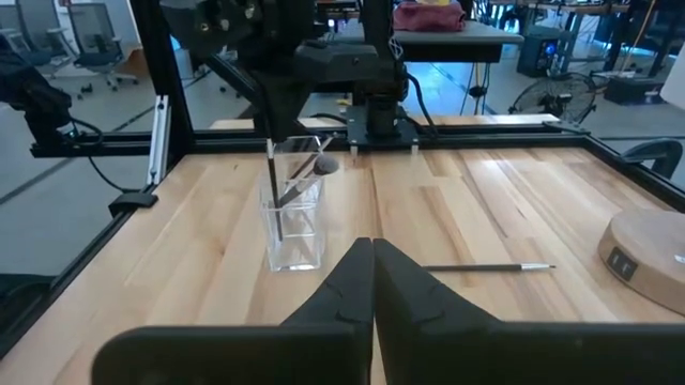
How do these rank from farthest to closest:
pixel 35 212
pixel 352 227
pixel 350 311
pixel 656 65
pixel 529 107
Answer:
pixel 656 65, pixel 529 107, pixel 35 212, pixel 352 227, pixel 350 311

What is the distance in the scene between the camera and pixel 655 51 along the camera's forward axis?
11.721 ft

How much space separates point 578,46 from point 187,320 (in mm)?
5228

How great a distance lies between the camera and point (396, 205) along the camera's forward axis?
48.5 cm

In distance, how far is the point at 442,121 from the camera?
748 millimetres

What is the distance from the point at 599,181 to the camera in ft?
1.740

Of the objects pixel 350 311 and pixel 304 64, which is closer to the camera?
pixel 350 311

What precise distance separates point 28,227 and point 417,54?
2256 mm

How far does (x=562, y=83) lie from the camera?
262.0 centimetres

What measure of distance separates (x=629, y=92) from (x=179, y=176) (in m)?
4.319

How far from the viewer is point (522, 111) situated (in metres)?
2.645

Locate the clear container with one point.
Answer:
[293, 227]

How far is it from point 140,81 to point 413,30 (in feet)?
15.711

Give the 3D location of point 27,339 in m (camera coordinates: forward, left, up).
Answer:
(0.310, 0.280, -0.130)

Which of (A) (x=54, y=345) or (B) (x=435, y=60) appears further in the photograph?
(B) (x=435, y=60)

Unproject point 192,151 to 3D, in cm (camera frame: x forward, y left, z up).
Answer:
(64.4, 27.3, 8.1)

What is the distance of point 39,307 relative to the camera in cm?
33.7

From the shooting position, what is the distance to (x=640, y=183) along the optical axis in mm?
517
